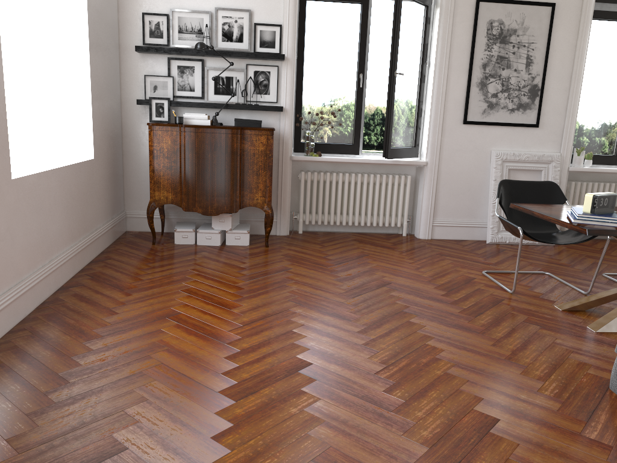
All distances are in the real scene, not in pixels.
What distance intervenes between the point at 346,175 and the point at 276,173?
0.81m

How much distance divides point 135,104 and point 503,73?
159 inches

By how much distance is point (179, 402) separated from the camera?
2488 mm

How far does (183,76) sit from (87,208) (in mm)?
1857

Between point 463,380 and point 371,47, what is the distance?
288 inches

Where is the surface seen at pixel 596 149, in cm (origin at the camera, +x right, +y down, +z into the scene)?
(352, -115, 653)

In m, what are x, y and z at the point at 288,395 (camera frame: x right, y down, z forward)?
(-0.10, 0.74, 2.59)

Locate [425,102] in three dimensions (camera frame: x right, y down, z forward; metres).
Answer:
(1.36, -1.63, 6.19)

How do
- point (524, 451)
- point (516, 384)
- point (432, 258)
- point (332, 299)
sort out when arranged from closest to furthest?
point (524, 451), point (516, 384), point (332, 299), point (432, 258)

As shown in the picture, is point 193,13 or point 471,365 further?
point 193,13

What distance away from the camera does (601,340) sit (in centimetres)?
347

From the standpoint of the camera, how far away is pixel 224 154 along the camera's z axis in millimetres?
5194

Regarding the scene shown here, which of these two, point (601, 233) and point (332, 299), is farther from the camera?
point (332, 299)

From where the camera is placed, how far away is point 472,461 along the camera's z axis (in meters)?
2.15

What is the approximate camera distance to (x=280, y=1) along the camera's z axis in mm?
5571

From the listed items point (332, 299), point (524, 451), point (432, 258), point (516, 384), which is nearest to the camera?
point (524, 451)

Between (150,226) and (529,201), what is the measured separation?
359cm

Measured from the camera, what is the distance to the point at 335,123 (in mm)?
6183

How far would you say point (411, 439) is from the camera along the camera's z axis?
2.28m

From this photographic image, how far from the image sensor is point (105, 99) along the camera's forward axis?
5.09 metres

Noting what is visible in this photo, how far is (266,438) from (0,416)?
1.16 m

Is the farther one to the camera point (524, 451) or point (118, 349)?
point (118, 349)

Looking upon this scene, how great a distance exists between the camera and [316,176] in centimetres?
614
